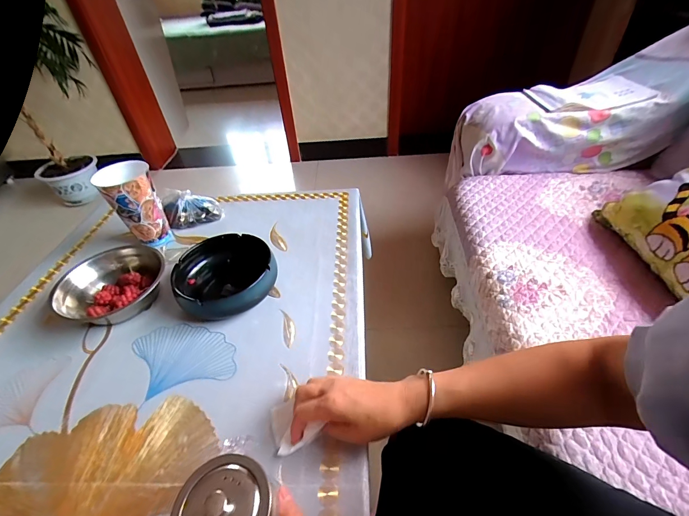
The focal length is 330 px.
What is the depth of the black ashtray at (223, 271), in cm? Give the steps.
Edge pixels: (170, 275), (277, 275)
Physical size ≈ 17.8 cm
Size in the image = 277 − 170 = 107 px
Depth = focal length × physical size / size in the image = 330 × 17.8 / 107 = 54.9 cm
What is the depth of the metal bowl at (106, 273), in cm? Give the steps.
Edge pixels: (53, 311), (163, 255)
Physical size ≈ 20.6 cm
Size in the image = √((163 − 53)² + (311 − 255)²) = 123 px
Depth = focal length × physical size / size in the image = 330 × 20.6 / 123 = 55.3 cm
